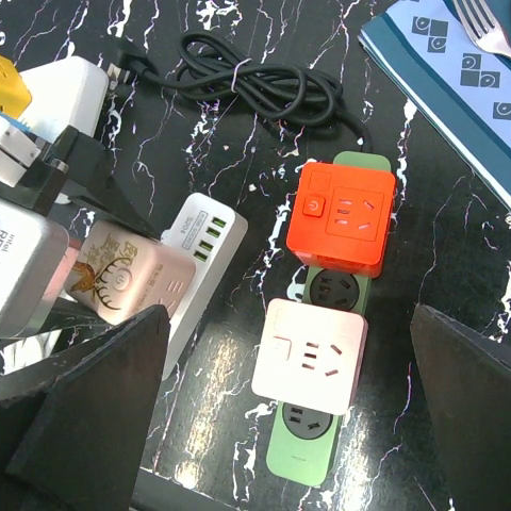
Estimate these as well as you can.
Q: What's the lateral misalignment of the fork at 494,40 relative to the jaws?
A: 17.0 cm right
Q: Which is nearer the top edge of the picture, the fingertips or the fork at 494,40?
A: the fork at 494,40
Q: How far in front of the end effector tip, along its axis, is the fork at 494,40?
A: 28.0 cm
